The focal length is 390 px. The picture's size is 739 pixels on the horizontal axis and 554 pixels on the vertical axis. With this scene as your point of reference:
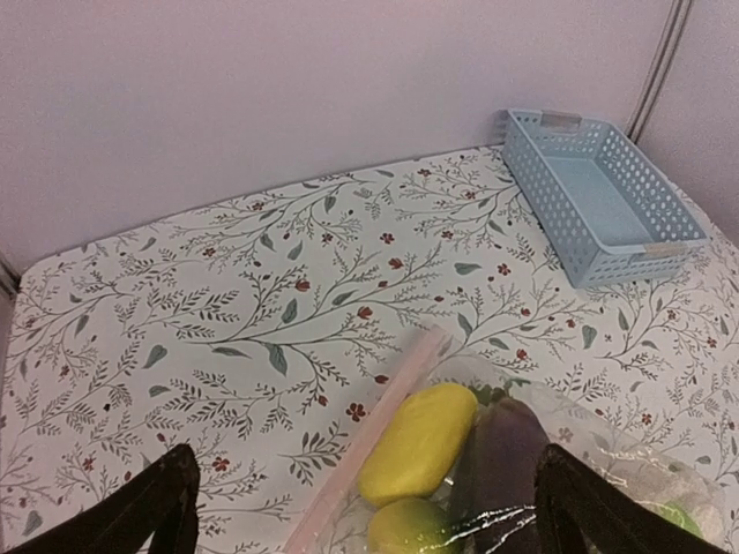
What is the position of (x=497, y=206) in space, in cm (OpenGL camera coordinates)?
(17.7, 8.8, -50.9)

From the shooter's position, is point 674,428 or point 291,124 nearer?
point 674,428

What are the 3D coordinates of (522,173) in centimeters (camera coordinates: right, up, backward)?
(22.2, 13.8, -51.8)

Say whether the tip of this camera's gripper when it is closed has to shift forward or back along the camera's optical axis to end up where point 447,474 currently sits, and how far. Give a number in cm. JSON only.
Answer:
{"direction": "forward", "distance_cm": 16.9}

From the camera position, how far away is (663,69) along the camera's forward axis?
1.856 feet

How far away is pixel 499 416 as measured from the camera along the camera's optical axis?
0.248 meters

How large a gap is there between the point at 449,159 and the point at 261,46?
12.73 inches

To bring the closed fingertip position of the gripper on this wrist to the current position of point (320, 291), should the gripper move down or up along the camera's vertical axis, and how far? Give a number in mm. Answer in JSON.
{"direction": "up", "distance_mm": 31}

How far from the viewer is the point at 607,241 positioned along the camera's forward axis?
47.5 centimetres

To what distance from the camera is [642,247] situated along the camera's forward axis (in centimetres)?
36.0

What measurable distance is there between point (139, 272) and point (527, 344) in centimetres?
44.6

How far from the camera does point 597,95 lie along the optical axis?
60.3 centimetres

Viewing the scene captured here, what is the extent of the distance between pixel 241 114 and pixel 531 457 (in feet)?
1.466

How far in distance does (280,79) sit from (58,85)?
25.7 centimetres

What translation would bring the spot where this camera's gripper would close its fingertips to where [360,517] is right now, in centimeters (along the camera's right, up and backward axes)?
(-0.5, -14.4, -18.0)

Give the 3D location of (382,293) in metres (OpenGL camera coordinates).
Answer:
(0.018, -0.024, -0.413)

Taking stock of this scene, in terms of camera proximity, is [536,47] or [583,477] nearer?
[583,477]

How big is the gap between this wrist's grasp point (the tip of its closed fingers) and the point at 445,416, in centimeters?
20.1

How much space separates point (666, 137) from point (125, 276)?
0.988 meters

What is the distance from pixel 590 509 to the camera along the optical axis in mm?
65

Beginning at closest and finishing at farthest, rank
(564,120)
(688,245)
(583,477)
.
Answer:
1. (583,477)
2. (688,245)
3. (564,120)

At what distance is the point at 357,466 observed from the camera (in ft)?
0.923

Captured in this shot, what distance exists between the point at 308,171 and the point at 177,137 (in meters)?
0.185

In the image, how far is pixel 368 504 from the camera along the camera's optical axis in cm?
27.9

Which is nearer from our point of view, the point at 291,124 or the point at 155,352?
the point at 155,352

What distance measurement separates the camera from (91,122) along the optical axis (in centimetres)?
34.9

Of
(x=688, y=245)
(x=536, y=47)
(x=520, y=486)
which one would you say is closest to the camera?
(x=520, y=486)
